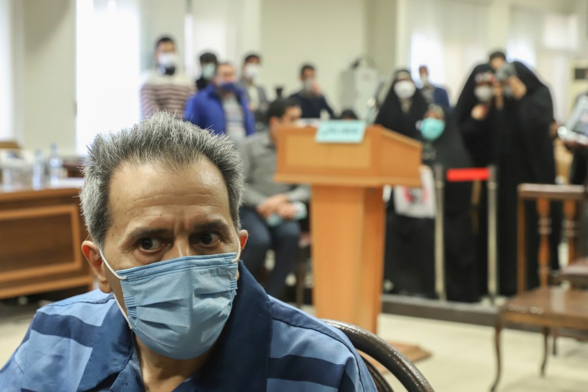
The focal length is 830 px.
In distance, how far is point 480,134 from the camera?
6250mm

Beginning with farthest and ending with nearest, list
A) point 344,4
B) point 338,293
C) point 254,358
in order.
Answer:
point 344,4 → point 338,293 → point 254,358

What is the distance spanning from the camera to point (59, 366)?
4.51 ft

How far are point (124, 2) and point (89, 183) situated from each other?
342 inches

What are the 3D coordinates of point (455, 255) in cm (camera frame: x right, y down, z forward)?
(117, 43, 599)

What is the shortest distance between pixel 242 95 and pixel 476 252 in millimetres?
2186

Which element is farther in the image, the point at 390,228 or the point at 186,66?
the point at 186,66

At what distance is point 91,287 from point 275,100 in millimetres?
1785

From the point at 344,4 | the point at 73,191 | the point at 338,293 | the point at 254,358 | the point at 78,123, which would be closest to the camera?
the point at 254,358

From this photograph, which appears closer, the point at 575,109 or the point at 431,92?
the point at 575,109

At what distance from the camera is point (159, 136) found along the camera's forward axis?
1255 millimetres

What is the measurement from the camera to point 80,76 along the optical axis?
9.11m

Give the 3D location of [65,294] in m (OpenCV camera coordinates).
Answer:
(-1.61, 0.70, 5.82)

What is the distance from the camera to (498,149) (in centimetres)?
610

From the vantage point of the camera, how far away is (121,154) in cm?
126

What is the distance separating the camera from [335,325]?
1.43 metres

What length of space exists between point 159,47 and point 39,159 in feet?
6.33

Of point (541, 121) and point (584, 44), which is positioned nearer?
point (541, 121)

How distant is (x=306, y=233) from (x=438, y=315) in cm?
111

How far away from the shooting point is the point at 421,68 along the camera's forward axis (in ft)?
24.8

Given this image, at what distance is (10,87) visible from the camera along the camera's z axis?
846cm

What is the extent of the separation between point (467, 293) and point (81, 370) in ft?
15.9

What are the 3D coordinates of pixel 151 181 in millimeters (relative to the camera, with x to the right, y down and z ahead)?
(-212, -21, 1227)
